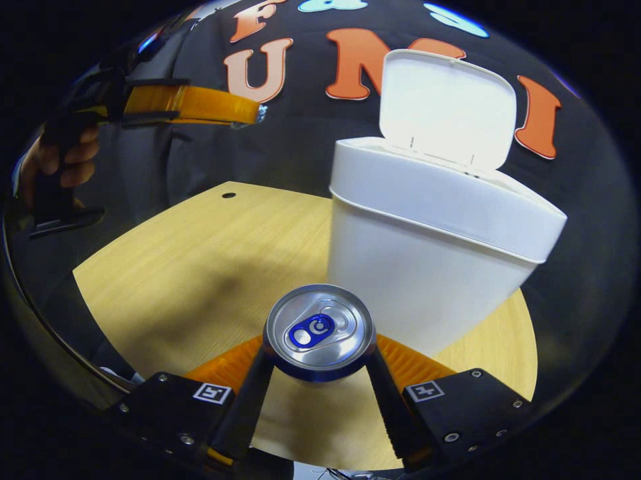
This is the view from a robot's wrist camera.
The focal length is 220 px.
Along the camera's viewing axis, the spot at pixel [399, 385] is 7.4 cm out.
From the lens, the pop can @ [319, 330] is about 11.3 cm away.
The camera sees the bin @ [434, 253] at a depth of 14.2 cm.
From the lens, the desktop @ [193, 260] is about 41.9 cm away.
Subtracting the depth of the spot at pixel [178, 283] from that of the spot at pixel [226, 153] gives 40.1 cm.
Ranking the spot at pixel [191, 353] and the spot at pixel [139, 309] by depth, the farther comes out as the spot at pixel [139, 309].
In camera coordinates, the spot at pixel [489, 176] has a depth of 22.2 cm.
